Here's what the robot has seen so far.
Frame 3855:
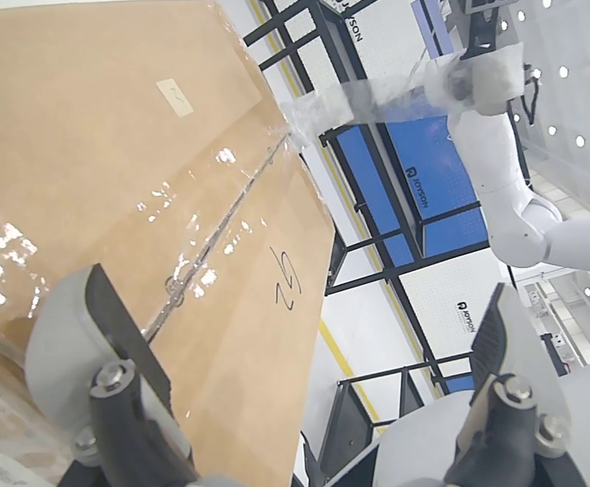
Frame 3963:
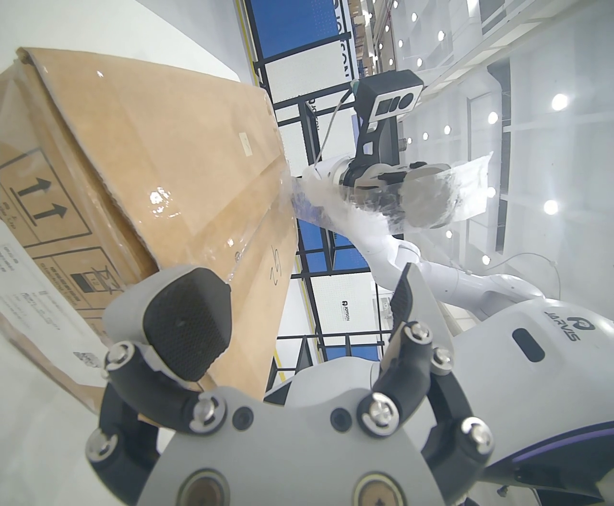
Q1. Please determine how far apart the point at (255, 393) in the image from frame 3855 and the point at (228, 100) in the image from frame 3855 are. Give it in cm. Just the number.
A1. 19.7

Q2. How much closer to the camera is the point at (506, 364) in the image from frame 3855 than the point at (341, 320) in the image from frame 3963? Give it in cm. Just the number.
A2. 361.9

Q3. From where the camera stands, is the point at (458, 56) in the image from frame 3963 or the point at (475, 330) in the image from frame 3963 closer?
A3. point at (475, 330) in the image from frame 3963

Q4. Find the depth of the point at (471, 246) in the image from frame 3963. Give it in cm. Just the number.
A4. 451.8

